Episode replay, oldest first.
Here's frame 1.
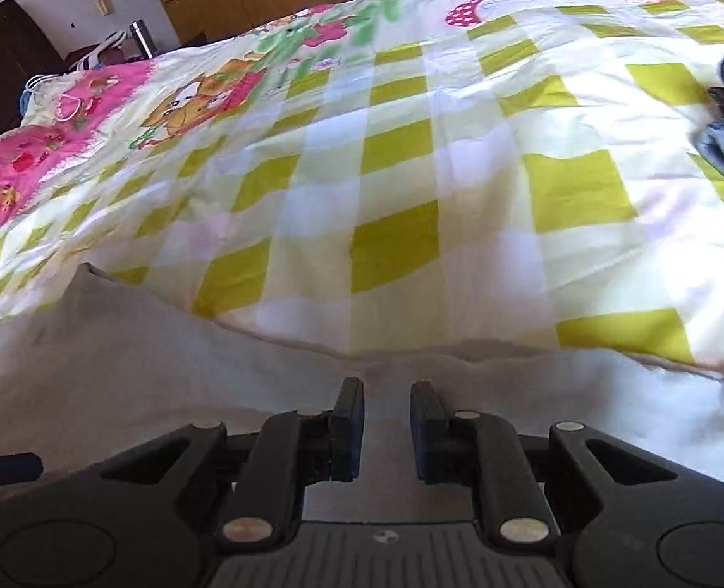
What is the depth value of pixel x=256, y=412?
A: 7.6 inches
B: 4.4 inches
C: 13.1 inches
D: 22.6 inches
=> A: 7.6 inches
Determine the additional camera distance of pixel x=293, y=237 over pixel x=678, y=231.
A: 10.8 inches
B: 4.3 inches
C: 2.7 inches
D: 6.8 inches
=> B: 4.3 inches
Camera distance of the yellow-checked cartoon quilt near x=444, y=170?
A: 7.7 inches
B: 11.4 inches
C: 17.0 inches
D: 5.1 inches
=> B: 11.4 inches
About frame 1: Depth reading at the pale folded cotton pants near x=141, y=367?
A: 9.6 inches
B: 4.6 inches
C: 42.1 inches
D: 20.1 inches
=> A: 9.6 inches
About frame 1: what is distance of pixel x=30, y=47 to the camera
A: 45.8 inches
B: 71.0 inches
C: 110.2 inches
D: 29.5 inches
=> A: 45.8 inches
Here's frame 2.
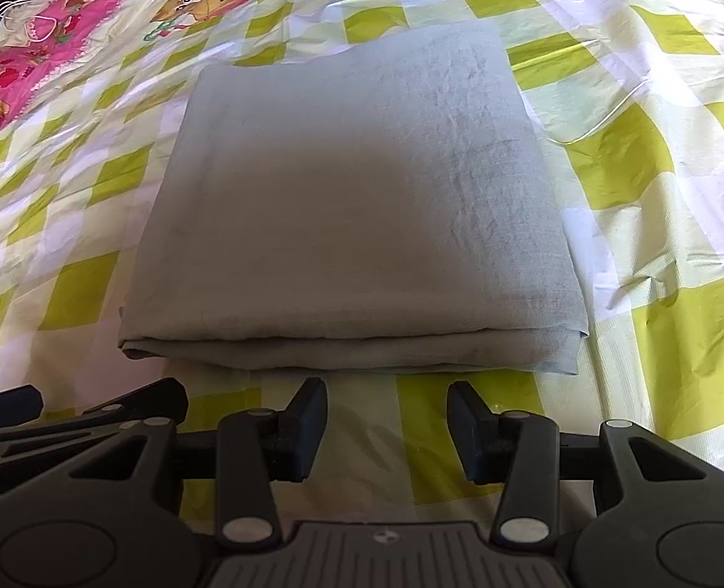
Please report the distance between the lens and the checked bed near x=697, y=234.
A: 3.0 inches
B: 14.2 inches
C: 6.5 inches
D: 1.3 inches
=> C: 6.5 inches
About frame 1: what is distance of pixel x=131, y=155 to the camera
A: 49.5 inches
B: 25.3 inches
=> B: 25.3 inches
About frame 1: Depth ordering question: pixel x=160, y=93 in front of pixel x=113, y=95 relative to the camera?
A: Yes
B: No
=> A: Yes
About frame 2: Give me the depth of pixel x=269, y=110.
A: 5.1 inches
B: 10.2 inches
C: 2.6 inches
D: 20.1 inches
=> B: 10.2 inches
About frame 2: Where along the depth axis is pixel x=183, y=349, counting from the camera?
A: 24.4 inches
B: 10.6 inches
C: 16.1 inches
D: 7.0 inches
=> D: 7.0 inches
